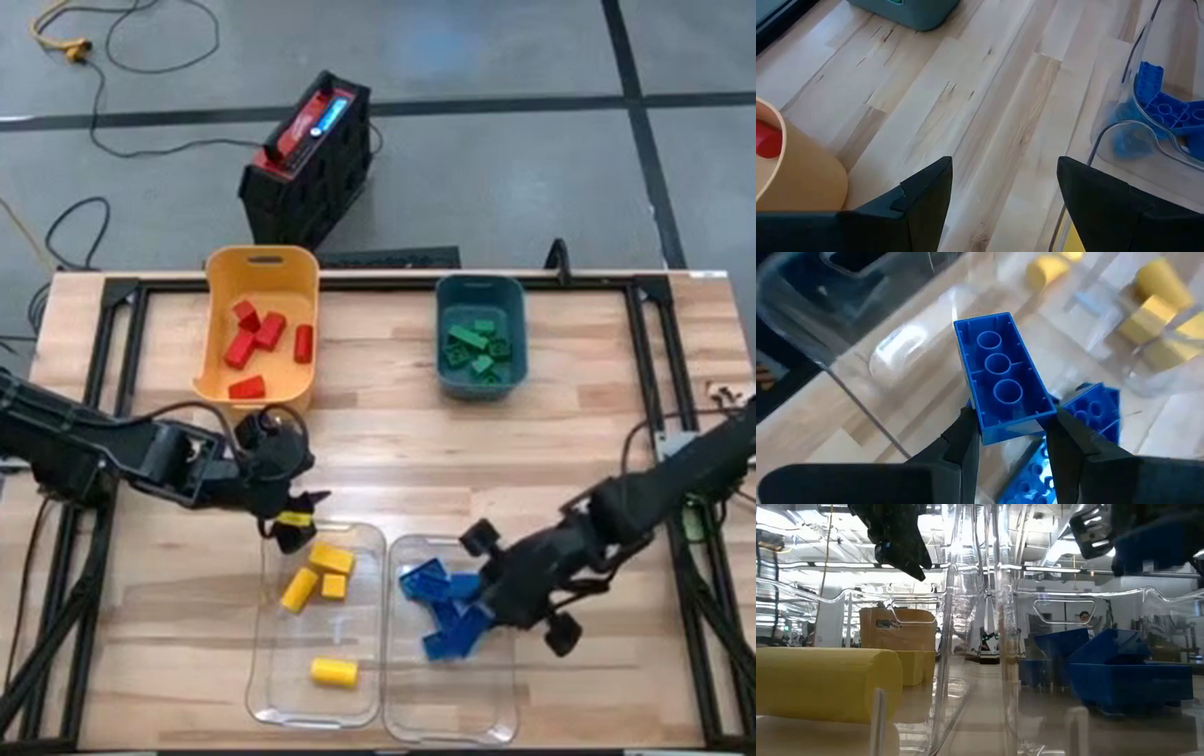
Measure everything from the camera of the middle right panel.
The real width of the studded blue block at x=1000, y=385 is roughly 3.0 cm.
At full length, the studded blue block at x=1000, y=385 measures close to 6.2 cm.
